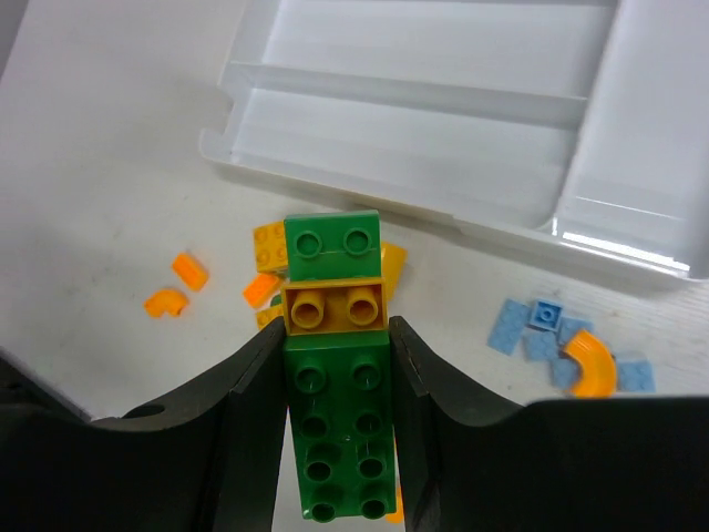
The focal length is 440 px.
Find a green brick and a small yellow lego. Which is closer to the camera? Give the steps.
Green brick: at (330, 246), depth ~ 14.1 cm
Small yellow lego: at (269, 237), depth ~ 30.0 cm
Compare the depths: 14.1 < 30.0
Closer: green brick
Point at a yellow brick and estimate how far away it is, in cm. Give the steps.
Position in the image: (338, 305)
Edges: (283, 309), (385, 303)
Apparent size = sqrt((385 - 283)**2 + (309 - 303)**2) = 102 px
Actual size ~ 3.1 cm
Distance = focal length * actual size / apparent size = 440 * 3.1 / 102 = 13.4 cm
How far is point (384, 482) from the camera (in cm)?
13.2
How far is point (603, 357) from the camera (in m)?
0.236
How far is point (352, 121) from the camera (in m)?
0.325
